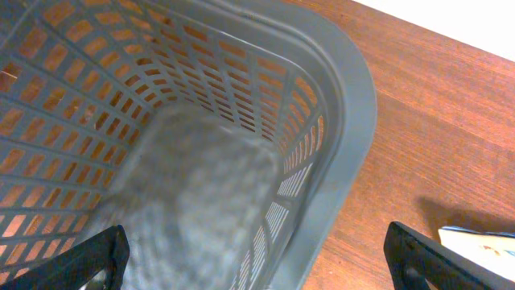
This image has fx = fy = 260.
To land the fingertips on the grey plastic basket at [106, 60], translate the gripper 6.9 inches left, 1.1 inches up and 9.4 inches forward.
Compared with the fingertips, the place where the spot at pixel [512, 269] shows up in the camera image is lower.
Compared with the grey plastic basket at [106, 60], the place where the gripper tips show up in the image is lower.
